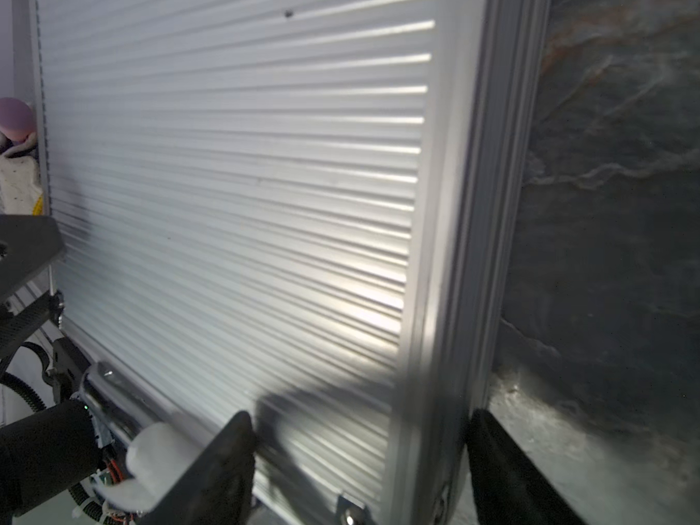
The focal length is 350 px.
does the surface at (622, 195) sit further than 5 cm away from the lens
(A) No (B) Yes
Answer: (B)
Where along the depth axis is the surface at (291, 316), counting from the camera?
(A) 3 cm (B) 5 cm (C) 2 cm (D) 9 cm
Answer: (D)
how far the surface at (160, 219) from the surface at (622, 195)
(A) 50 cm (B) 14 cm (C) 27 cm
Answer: (B)
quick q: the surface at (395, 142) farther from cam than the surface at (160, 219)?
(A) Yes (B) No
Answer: (B)
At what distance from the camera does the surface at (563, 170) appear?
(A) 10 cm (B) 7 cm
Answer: (A)
